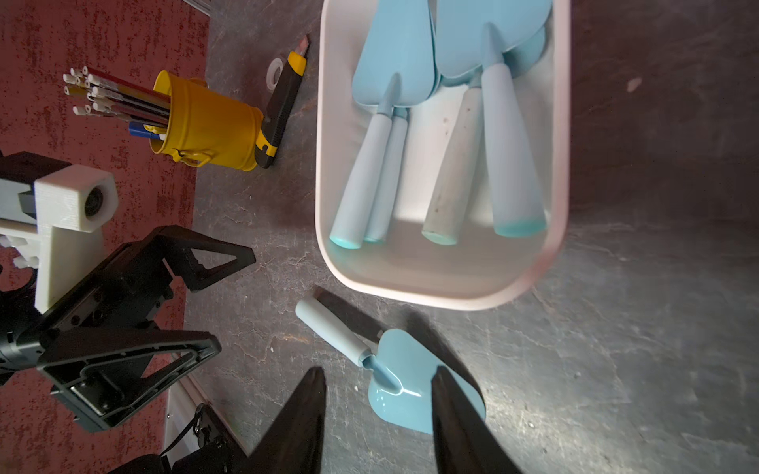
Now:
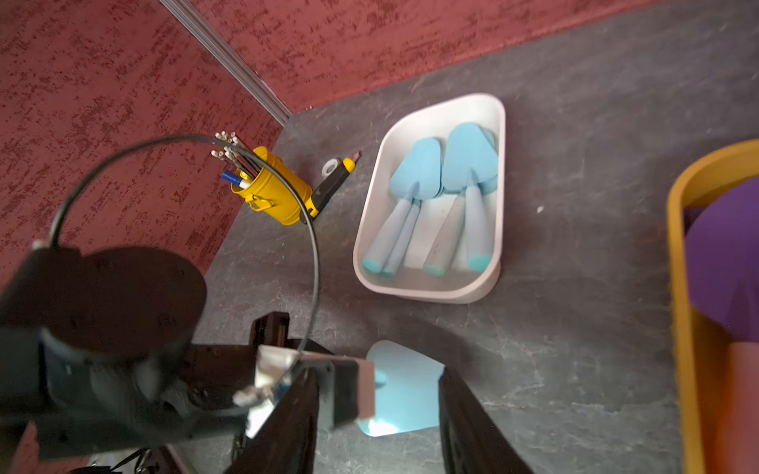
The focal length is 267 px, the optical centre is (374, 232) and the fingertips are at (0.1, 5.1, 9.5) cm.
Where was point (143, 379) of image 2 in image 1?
out of view
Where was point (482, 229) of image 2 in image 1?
[518, 153]
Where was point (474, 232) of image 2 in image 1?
[503, 162]
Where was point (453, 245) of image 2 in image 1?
[467, 188]
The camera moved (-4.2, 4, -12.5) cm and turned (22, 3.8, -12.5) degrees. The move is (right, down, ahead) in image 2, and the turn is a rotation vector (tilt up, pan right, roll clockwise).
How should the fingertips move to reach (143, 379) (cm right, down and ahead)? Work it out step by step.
Same point in image 1: out of view, so can't triangulate
Depth ≈ 13.4 cm
Right of the camera ≈ -11.6 cm
Down from the camera ≈ 6.9 cm
Offset = (right, down, depth) − fingertips = (-11.6, 6.9, 13.4) − (0.1, 5.1, 9.5) = (-11.7, 1.8, 3.9) cm
Between the fingers? no
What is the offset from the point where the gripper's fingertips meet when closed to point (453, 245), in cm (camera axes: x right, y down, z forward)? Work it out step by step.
Same point in image 1: (467, 188)
Lens distortion: small
Corrected for the turn = (467, 188) rotated by (-22, -3.8, 12.5) degrees = (446, 311)
Disparity in y = 311 − 245 = 66 px
Pixels from centre = 311 − 232 = 79 px
Depth = (focal length × move down − pixels from centre × move ahead) / disparity = (267 × 4 − 79 × (-12.5)) / 66 = (1068 − (-987.5)) / 66 = 2055.5 / 66 = 31.1 cm
Right of the camera = (x − centre x) × depth / focal length = (453 − 374) × 31.1 / 267 = 9.2 cm
Down from the camera = (y − centre y) × depth / focal length = (245 − 232) × 31.1 / 267 = 1.5 cm
Offset = (right, down, depth) − fingertips = (9.2, 1.5, 31.1) − (0.1, 5.1, 9.5) = (9.1, -3.6, 21.6) cm
Between the fingers? no
